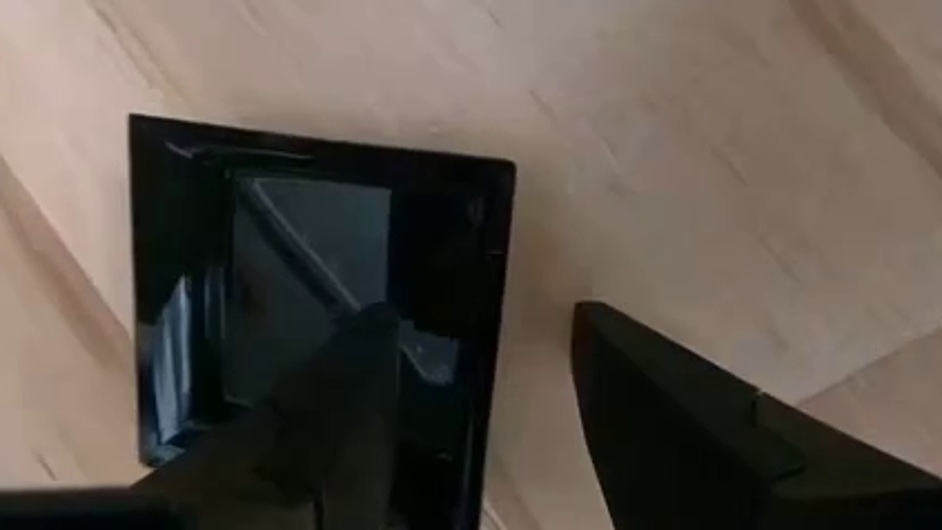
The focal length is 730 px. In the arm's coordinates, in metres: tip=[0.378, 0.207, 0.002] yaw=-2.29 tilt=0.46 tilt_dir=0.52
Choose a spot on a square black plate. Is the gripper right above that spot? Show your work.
Square black plate: pixel (303, 306)
Where the gripper would land: (497, 328)
Offset right in the picture ≈ -0.030 m
Offset up in the picture ≈ 0.002 m
Picture right, in the arm's axes = (cos(yaw), sin(yaw)) = (cos(-2.29), sin(-2.29)) = (-0.659, -0.752)
Picture up, in the arm's axes = (-sin(yaw), cos(yaw)) = (0.752, -0.659)
Move = offset right · picture right + offset up · picture up = -0.030 · (-0.659, -0.752) + 0.002 · (0.752, -0.659) = (0.021, 0.021) m
Target = tip + move = (0.378, 0.207) + (0.021, 0.021) = (0.399, 0.228) m
Distance to move = √(0.021² + 0.021²) = 0.030 m
Lined up (within 0.02 m)? 0.030 ≥ 0.02, so no
